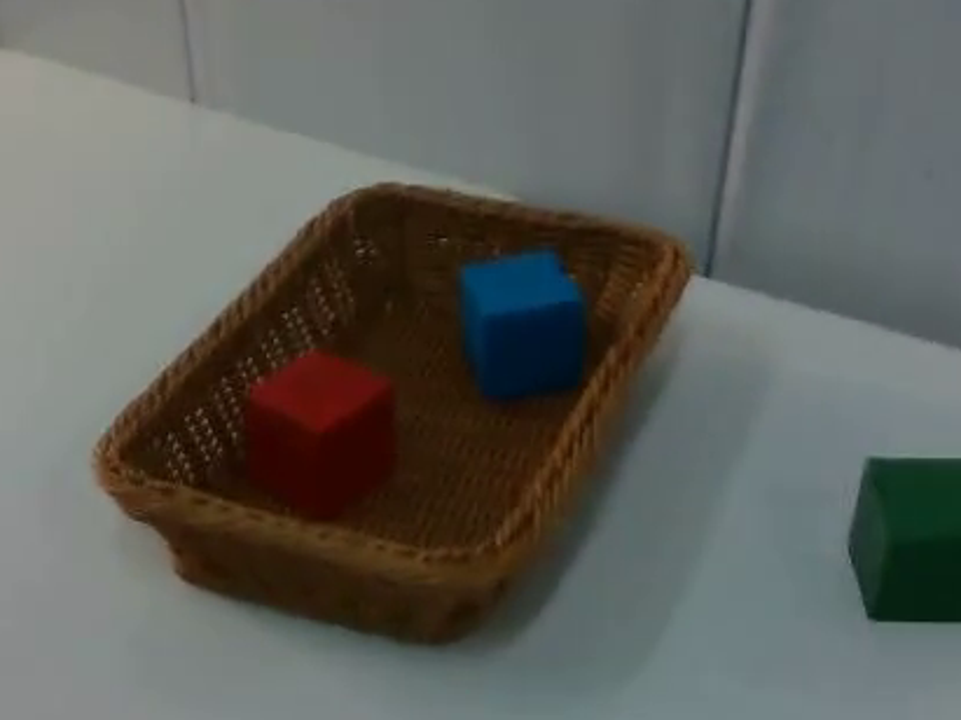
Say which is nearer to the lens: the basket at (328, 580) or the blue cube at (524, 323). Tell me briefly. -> The basket is closer.
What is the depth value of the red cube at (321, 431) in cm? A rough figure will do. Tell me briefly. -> I'd estimate 61 cm.
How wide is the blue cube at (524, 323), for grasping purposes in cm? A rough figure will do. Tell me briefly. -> Roughly 6 cm.
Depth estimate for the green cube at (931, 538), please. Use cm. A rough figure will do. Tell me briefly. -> The green cube at (931, 538) sits about 56 cm away.
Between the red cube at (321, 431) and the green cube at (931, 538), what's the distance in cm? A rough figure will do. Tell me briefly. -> The distance is about 25 cm.
